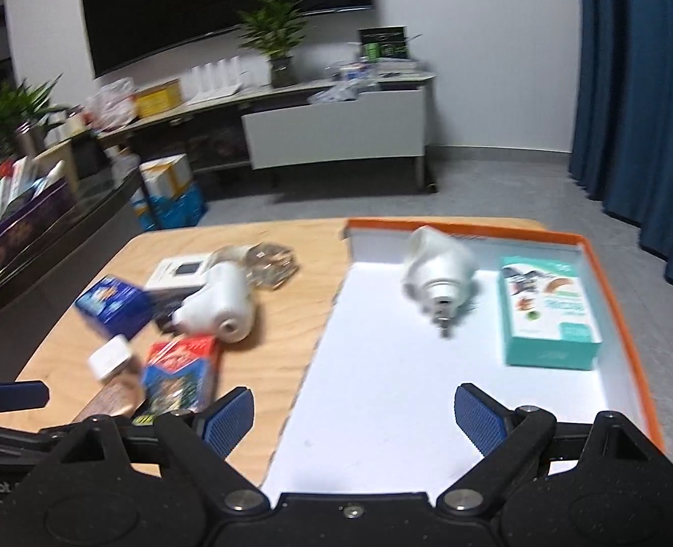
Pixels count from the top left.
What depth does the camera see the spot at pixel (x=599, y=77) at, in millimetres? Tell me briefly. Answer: 1064 mm.
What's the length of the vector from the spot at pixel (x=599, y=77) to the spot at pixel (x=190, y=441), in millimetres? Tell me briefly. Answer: roughly 1669 mm
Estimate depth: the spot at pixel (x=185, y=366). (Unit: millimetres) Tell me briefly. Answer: Roughly 264 mm from the viewpoint.
